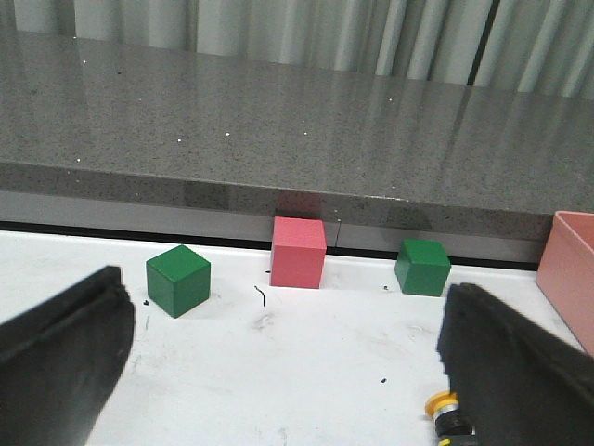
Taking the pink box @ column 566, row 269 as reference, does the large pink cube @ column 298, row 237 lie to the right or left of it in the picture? left
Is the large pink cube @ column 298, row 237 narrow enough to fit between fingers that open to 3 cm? No
